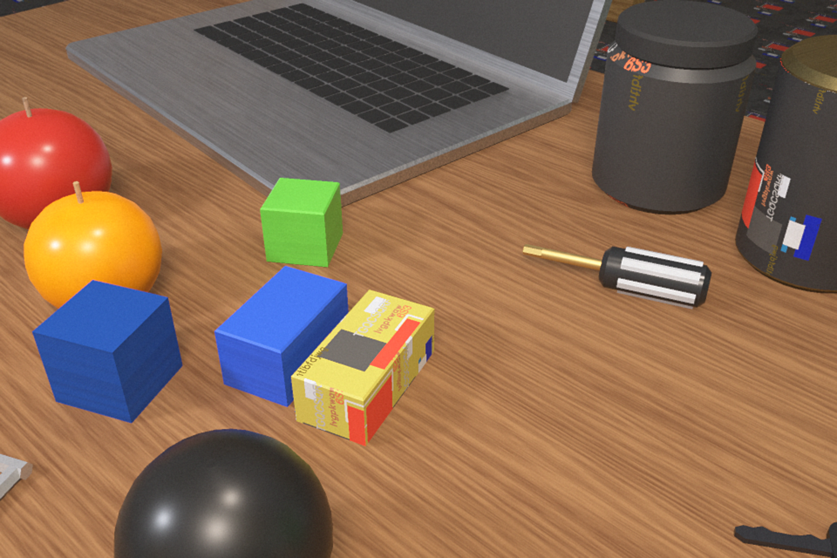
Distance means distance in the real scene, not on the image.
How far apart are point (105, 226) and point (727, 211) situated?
34.1 centimetres

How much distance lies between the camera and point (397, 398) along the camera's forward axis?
0.359 m

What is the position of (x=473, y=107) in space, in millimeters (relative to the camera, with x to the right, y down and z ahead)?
(38, -119, 583)

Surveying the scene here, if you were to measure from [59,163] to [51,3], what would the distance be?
2.737 metres

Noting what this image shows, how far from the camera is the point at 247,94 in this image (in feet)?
1.976

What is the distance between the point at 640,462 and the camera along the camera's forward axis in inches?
13.14

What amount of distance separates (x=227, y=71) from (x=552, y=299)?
13.57 inches

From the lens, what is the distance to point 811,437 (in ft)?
1.131

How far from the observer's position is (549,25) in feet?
1.978

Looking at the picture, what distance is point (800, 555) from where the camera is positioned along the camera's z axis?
0.298 m

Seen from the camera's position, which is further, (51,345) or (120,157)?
(120,157)

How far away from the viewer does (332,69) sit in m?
0.642

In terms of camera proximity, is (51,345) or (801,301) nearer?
(51,345)

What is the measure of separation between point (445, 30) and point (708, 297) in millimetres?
349

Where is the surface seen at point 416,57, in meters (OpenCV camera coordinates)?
(-0.002, -0.172, 0.658)

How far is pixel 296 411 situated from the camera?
0.348 meters

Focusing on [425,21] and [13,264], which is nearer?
[13,264]
